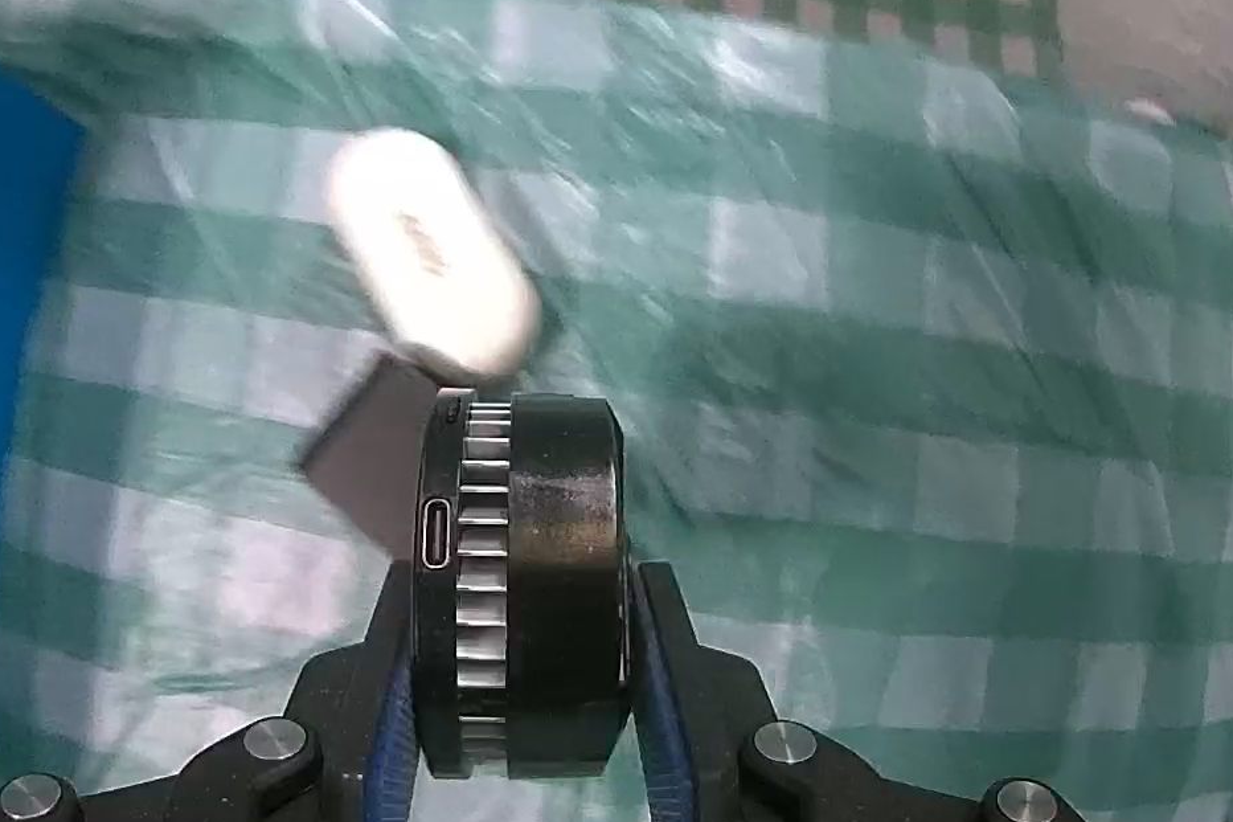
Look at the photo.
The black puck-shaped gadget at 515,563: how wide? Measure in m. That'd be about 0.027 meters.
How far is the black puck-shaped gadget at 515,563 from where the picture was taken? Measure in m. 0.103 meters.
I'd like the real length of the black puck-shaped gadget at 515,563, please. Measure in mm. close to 54 millimeters
